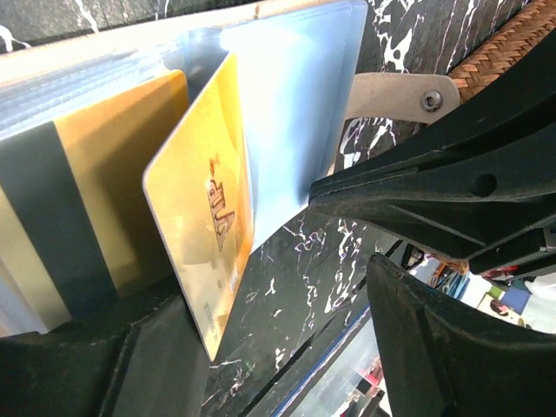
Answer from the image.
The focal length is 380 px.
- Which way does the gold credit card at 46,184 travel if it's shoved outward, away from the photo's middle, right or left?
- Left
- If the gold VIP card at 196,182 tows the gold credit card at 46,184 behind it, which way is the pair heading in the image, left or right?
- Right
